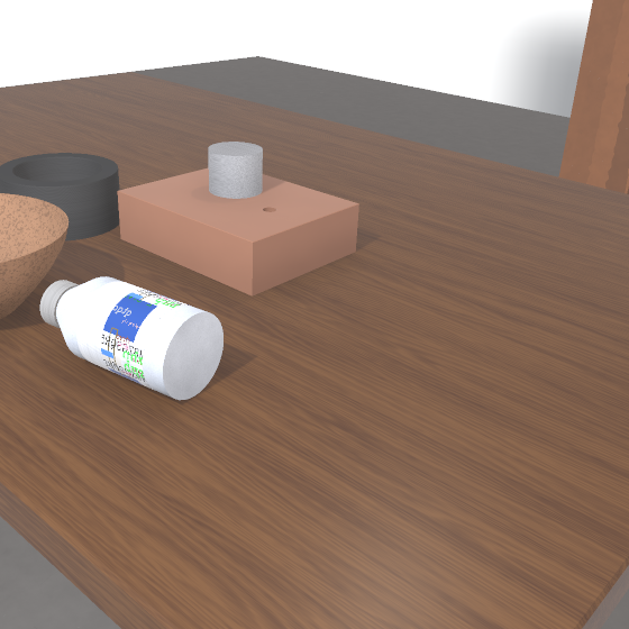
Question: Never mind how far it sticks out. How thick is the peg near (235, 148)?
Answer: 0.045 m.

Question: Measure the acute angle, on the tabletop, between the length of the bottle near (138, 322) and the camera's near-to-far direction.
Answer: 58 degrees.

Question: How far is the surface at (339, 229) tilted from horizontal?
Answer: 90 degrees.

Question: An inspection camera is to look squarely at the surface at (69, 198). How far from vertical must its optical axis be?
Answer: 90 degrees.

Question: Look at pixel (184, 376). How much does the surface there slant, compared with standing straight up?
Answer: 0 degrees.

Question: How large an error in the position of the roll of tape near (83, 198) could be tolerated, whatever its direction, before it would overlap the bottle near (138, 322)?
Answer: 0.165 m.

